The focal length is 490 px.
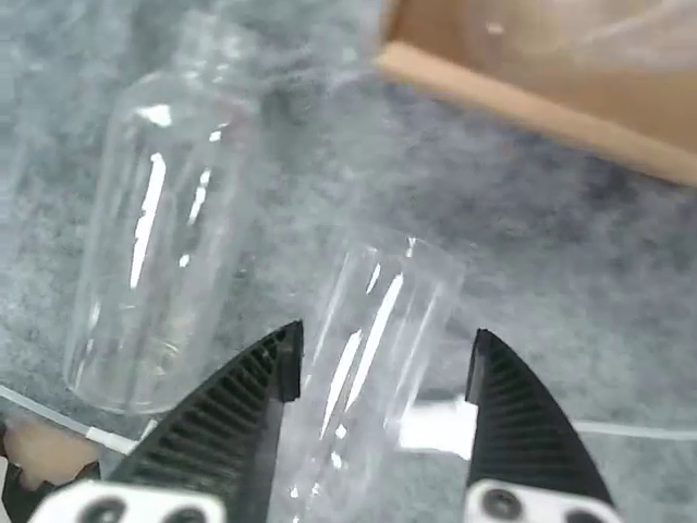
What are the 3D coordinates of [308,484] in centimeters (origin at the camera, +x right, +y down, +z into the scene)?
(-2.0, 8.9, 19.8)

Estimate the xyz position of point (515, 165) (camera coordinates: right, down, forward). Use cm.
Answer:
(5.2, -3.2, 16.3)

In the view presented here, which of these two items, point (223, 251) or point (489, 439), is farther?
point (223, 251)

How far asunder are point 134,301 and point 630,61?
18.6 cm

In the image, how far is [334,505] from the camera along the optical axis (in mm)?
201

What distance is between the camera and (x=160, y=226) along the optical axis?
17.1 centimetres

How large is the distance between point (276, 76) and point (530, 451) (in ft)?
0.426

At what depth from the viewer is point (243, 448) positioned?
0.301ft

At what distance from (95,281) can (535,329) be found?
0.160 metres

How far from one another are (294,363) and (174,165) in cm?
8.5

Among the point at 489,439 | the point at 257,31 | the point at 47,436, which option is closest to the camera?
the point at 489,439

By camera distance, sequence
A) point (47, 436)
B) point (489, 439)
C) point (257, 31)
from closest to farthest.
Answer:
1. point (489, 439)
2. point (257, 31)
3. point (47, 436)

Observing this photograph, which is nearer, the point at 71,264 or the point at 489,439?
the point at 489,439

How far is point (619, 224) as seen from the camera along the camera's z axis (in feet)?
0.548

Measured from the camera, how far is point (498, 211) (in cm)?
16.7

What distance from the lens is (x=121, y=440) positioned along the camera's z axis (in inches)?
7.68

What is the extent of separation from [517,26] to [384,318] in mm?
105

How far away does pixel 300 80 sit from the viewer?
0.158m

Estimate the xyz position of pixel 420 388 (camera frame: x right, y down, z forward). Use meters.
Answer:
(0.023, 0.048, 0.185)

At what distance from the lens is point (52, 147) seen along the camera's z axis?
166mm

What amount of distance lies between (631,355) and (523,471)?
0.118 meters

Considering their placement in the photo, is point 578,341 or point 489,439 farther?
point 578,341

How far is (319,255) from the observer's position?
173mm
